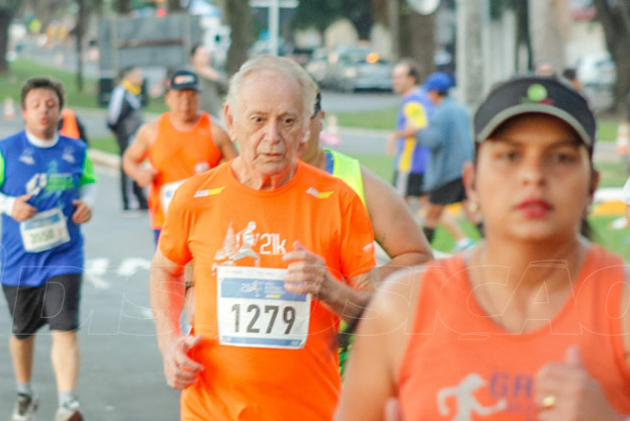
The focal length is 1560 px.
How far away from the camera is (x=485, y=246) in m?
2.87

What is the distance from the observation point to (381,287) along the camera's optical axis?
302 cm

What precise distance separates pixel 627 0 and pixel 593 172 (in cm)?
4184

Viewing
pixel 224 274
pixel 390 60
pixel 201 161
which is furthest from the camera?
pixel 390 60

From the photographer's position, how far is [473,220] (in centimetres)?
1624

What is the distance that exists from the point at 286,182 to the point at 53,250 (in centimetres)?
429

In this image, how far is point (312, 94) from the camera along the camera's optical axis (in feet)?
15.9

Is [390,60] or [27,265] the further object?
[390,60]

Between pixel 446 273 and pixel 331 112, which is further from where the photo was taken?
pixel 331 112

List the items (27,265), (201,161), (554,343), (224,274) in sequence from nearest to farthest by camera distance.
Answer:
(554,343), (224,274), (27,265), (201,161)

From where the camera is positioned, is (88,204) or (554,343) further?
(88,204)

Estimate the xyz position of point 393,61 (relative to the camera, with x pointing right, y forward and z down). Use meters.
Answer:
(2.89, 58.15, -5.49)

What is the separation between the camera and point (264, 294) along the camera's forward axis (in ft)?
14.8

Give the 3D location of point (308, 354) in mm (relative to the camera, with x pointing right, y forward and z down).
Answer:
(-20, 4554, 419)

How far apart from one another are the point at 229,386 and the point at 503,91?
199 centimetres

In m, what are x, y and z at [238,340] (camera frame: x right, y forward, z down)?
(-0.22, 4.54, 0.38)

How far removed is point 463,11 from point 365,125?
18235 millimetres

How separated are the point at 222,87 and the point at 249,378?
14586mm

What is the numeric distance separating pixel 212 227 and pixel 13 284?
4.22 m

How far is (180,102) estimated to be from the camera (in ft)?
34.2

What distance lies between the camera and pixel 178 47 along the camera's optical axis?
28.5 m

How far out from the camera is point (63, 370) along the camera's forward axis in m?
8.55

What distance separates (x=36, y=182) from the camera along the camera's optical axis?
8690mm
